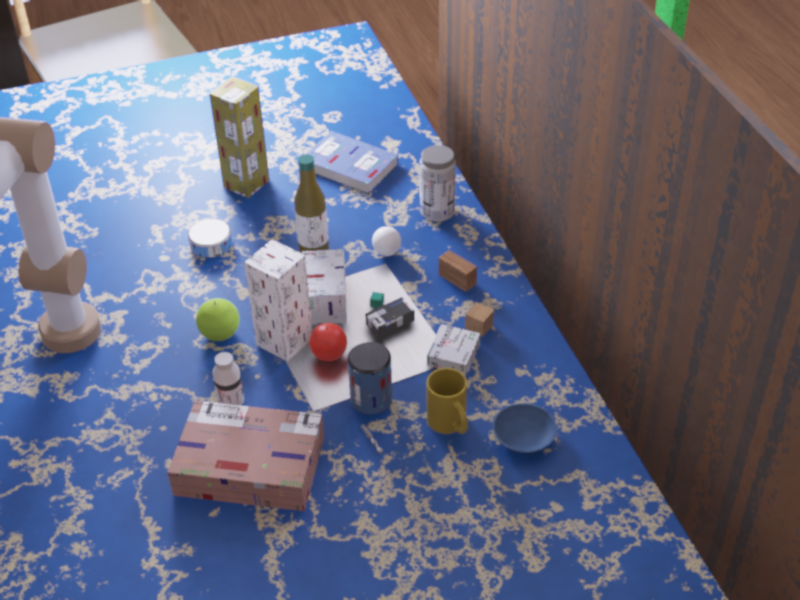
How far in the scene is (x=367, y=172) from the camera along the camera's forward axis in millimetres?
2502

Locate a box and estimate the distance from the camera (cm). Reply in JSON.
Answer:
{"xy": [390, 317], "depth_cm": 217.5}

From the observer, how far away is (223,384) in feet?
6.61

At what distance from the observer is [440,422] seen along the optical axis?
1.99 metres

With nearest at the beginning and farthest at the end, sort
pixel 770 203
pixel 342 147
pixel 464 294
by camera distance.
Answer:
1. pixel 770 203
2. pixel 464 294
3. pixel 342 147

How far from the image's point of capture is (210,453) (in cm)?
191.1

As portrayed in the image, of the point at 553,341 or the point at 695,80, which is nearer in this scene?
the point at 695,80

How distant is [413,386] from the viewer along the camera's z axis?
2.09m

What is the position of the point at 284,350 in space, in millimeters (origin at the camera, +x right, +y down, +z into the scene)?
(-206, 90, 2122)

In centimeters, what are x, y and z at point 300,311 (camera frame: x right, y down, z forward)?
(-17.6, 2.0, 210.6)

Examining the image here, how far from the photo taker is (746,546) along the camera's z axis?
2.11 m

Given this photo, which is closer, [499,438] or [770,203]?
[770,203]

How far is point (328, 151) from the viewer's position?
2.56 metres

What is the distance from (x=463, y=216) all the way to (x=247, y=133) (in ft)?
1.54

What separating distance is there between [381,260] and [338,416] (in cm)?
41.0

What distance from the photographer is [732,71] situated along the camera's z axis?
419.8cm

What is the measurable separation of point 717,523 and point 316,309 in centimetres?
84.0

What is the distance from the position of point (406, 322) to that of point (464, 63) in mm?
1013
